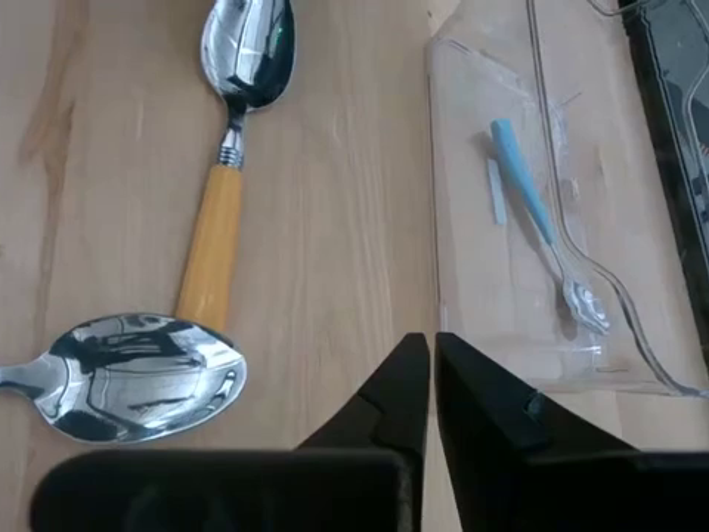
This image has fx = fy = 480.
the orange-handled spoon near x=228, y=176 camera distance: 200 mm.
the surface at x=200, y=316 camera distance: 177 mm.
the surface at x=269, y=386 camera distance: 193 mm.
